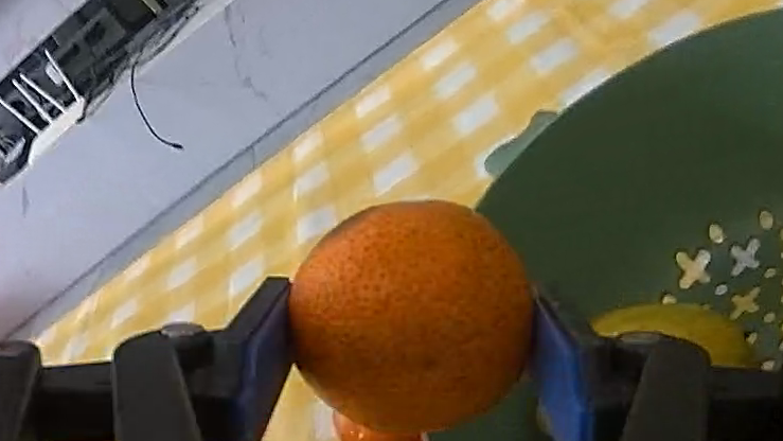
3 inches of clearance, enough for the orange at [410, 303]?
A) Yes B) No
A)
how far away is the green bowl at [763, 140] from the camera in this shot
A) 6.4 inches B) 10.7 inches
B)
